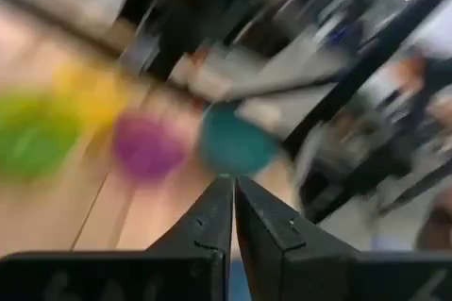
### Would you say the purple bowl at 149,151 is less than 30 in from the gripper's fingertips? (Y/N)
Y.

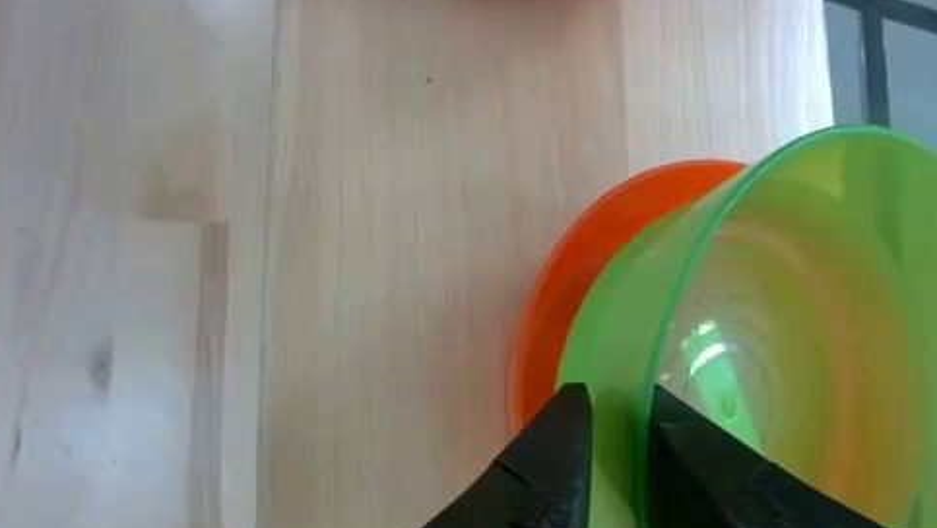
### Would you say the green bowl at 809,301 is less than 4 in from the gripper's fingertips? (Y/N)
Y.

